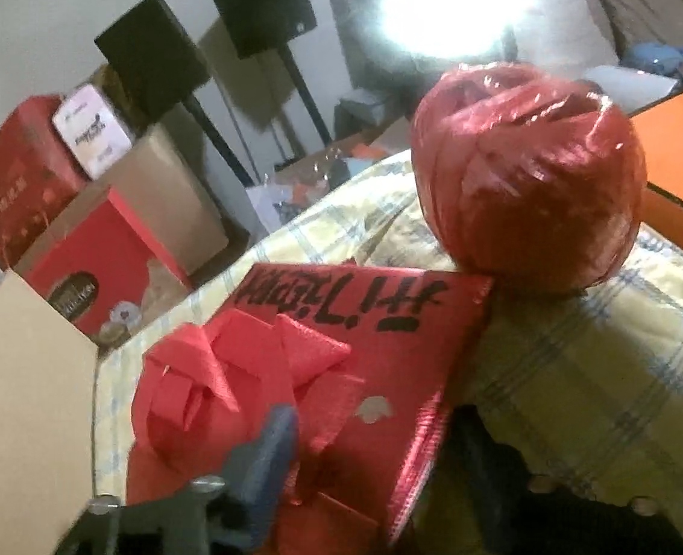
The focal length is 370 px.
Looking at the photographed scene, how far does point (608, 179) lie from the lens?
9.1cm

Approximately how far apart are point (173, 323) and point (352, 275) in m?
0.154

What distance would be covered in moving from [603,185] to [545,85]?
5.4 centimetres

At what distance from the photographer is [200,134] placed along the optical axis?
86.4cm

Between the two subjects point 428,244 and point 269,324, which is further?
point 428,244

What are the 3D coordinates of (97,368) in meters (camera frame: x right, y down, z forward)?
(-0.203, 0.068, 0.253)

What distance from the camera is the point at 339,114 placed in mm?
961

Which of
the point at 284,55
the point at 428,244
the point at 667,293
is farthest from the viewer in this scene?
the point at 284,55

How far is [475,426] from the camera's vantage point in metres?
0.094

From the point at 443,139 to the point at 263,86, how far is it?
0.911 meters

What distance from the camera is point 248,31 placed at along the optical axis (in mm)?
662

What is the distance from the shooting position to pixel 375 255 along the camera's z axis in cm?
20.6

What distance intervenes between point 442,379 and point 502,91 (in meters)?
0.113

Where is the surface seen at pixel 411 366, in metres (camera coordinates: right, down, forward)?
(0.022, 0.028, 0.114)

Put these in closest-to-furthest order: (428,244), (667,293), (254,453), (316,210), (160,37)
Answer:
(254,453), (667,293), (428,244), (316,210), (160,37)

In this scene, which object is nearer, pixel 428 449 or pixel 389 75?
pixel 428 449

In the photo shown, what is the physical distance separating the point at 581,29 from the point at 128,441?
111.5 cm

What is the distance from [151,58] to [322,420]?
0.689 m

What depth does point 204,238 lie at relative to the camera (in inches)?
25.59

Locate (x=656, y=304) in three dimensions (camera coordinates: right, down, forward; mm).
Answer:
(132, 7, 115)

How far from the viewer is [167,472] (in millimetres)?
133

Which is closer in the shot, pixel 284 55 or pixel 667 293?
pixel 667 293

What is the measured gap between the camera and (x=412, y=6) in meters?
0.440
